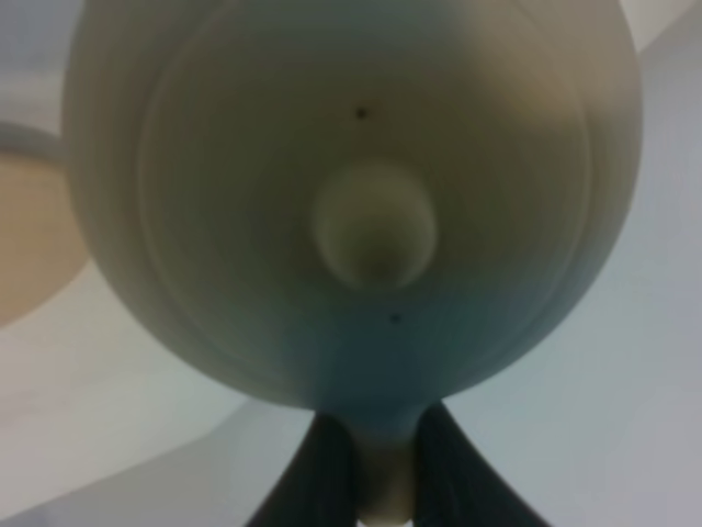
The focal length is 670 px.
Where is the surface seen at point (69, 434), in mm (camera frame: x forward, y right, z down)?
(458, -192, 115)

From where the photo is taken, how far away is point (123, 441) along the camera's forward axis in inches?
22.17

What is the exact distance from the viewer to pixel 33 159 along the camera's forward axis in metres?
0.19

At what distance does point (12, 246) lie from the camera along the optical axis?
224mm

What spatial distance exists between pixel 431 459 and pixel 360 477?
0.67 inches

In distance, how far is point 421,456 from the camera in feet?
0.33

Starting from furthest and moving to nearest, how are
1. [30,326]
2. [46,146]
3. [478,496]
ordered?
1. [30,326]
2. [46,146]
3. [478,496]

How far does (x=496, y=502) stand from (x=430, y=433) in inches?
0.80

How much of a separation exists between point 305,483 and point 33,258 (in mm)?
185

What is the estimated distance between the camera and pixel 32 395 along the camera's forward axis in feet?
1.17

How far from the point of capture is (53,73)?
0.16m

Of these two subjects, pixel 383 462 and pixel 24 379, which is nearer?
pixel 383 462

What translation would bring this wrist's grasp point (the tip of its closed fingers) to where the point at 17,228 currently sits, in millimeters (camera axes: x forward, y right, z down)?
(96, -110, -41)

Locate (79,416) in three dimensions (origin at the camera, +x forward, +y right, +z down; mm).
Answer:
(436, -177, 98)

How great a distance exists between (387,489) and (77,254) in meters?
0.18

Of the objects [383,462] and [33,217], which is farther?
[33,217]

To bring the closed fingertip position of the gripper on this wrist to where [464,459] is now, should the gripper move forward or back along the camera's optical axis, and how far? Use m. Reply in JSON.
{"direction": "back", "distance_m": 0.026}

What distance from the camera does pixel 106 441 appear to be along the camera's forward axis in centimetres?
53.5

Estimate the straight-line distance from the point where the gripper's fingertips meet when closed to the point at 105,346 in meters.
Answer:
0.26

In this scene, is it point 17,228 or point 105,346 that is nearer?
point 17,228

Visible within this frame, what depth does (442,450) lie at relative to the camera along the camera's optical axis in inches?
3.79

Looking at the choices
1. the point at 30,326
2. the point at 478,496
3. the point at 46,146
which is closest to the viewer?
the point at 478,496

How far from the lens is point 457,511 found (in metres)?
0.08

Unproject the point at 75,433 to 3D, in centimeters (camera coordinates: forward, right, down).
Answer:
(46.6, -19.2, 11.7)

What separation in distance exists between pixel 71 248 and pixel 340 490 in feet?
0.61
